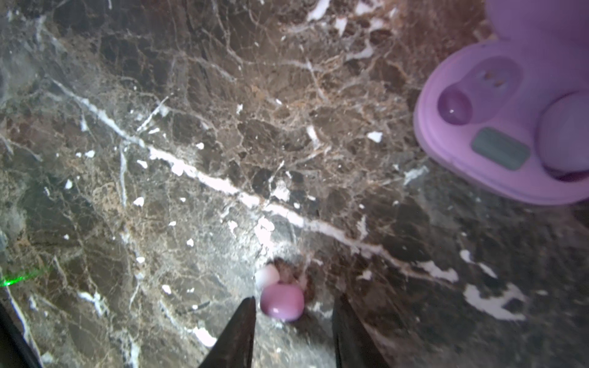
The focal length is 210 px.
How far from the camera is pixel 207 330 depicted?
0.121 metres

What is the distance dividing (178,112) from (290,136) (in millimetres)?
72

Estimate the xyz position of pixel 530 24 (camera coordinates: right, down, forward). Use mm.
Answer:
(70, -46, 61)

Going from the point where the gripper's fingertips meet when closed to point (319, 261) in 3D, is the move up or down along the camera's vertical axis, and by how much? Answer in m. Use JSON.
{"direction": "up", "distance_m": 0.018}

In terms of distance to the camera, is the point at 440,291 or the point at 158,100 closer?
the point at 440,291

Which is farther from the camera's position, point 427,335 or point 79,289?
point 79,289

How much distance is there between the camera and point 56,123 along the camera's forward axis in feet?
0.508

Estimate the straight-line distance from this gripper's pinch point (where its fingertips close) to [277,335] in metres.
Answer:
0.027

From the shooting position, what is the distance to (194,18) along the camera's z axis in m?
0.120

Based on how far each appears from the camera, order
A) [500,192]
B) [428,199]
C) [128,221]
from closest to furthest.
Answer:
[500,192] < [428,199] < [128,221]

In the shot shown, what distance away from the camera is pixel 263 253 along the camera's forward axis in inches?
4.36

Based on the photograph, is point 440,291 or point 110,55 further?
point 110,55

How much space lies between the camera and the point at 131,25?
0.436 ft

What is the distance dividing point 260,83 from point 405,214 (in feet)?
0.308

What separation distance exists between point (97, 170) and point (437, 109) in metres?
0.201

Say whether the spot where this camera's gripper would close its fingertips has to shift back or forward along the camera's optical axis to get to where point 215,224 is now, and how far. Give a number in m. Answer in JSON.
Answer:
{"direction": "forward", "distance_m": 0.024}

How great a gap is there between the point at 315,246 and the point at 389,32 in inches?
3.87

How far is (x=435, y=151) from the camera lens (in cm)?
7.4

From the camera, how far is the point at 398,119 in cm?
9.2

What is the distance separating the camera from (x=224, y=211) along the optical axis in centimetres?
11.7

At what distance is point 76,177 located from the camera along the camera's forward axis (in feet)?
0.492

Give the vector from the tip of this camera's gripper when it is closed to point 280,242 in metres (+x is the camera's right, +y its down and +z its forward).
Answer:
(-0.005, -0.026, 0.014)

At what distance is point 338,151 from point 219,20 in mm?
97

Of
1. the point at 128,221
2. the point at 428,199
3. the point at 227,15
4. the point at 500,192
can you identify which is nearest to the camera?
the point at 500,192

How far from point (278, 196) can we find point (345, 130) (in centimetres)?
4.5

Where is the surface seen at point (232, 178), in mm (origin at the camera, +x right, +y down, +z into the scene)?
(-33, -6, 115)

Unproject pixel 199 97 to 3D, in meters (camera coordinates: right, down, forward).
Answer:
(-0.054, -0.051, 0.120)
